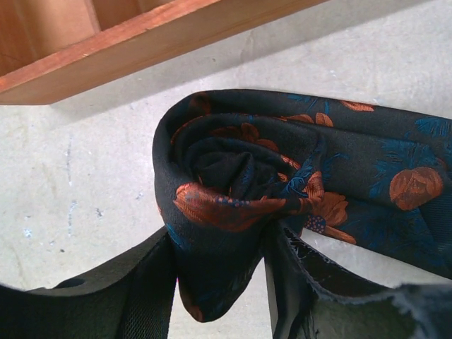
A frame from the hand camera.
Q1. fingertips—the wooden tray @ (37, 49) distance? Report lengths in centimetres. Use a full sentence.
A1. The Euclidean distance from the gripper fingertips to the wooden tray @ (37, 49) is 17.0 centimetres.

